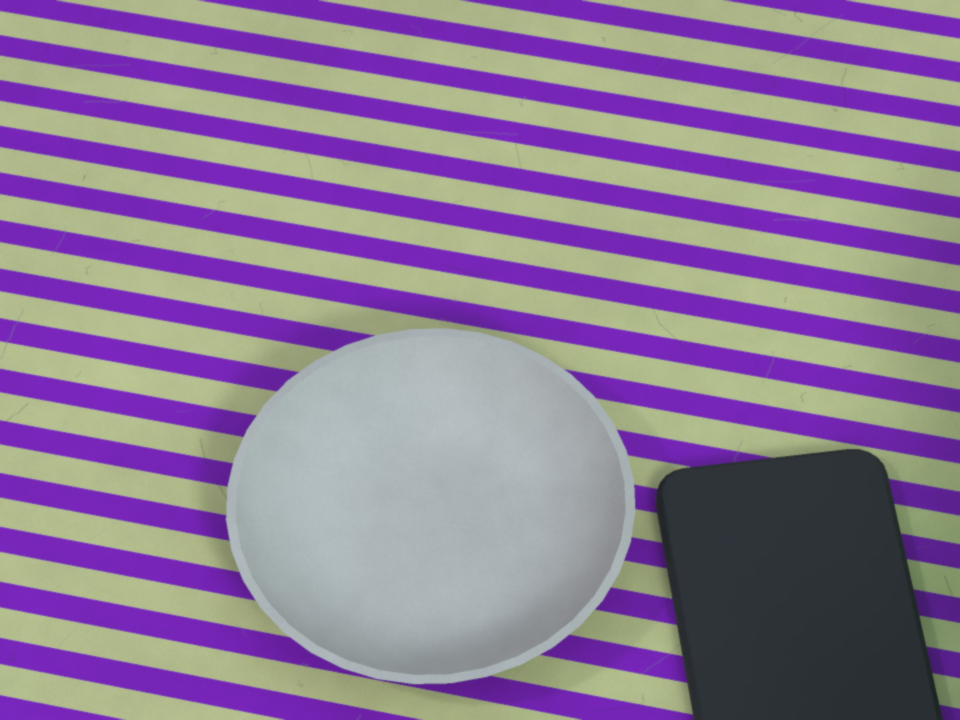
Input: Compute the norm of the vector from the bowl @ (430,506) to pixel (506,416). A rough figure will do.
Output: It's about 4 centimetres.
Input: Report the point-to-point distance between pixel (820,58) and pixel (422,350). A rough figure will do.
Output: About 19 centimetres.
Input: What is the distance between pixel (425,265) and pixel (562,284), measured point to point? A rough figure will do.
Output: About 5 centimetres.
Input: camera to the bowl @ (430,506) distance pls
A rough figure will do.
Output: Its depth is about 100 centimetres.
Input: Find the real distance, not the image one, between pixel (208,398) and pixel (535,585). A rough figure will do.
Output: Around 13 centimetres, point to point.
